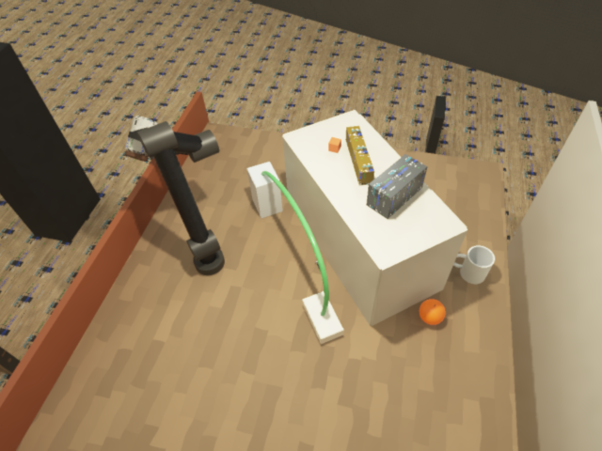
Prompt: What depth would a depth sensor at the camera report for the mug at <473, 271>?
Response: about 3.9 ft

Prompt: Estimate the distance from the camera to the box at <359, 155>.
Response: about 3.7 ft

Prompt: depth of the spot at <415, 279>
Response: about 3.6 ft

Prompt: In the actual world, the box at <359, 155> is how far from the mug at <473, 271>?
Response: about 1.5 ft

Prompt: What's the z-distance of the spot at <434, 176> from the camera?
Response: about 5.0 ft

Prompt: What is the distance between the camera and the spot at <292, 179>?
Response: about 4.4 ft

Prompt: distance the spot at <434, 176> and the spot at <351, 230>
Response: about 2.0 ft

